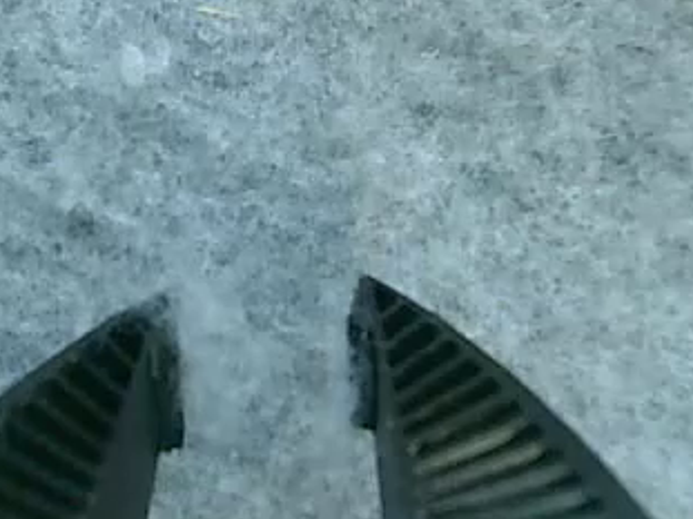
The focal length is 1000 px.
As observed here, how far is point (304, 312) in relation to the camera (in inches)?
5.18

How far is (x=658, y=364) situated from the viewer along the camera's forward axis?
13.5cm

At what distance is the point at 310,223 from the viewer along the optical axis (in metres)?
0.13

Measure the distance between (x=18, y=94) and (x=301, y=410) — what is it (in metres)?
0.06

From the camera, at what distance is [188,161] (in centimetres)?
13.0

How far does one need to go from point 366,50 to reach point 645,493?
66 millimetres

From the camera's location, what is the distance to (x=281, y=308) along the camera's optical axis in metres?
0.13

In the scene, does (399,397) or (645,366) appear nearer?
(399,397)

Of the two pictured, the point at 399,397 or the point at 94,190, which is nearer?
the point at 399,397

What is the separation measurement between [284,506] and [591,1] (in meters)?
0.08

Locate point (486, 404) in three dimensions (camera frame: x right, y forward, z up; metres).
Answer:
(0.013, 0.101, -0.014)

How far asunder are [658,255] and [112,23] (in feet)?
0.25

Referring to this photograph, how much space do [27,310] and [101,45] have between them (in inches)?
1.42

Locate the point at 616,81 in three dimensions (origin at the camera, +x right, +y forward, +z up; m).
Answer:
(0.035, 0.133, 0.023)

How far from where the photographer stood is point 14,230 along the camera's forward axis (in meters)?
0.13

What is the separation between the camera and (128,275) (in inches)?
5.11

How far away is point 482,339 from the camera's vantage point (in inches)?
5.26

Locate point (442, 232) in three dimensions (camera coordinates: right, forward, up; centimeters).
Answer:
(1.2, 13.2, 0.4)

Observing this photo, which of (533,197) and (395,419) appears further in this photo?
(533,197)

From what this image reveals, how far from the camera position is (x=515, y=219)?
133 mm

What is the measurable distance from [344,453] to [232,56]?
0.175 feet
